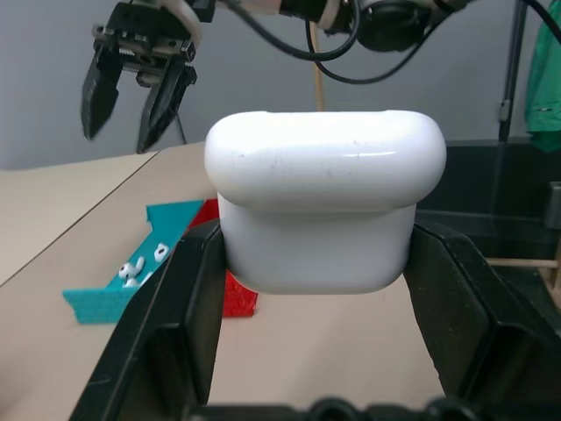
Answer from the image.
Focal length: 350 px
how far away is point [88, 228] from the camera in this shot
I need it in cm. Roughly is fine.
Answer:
In this image, the depth of point [88, 228] is roughly 44cm.
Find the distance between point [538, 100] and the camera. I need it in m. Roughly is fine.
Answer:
The camera sees point [538, 100] at a depth of 0.72m.
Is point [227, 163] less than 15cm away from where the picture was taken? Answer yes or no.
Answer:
Yes
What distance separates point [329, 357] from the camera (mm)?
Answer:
Looking through the camera, point [329, 357] is about 197mm away.
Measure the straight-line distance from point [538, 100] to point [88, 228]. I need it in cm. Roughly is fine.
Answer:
Point [538, 100] and point [88, 228] sit about 89cm from each other.
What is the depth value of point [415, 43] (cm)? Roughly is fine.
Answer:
Point [415, 43] lies at roughly 31cm from the camera.
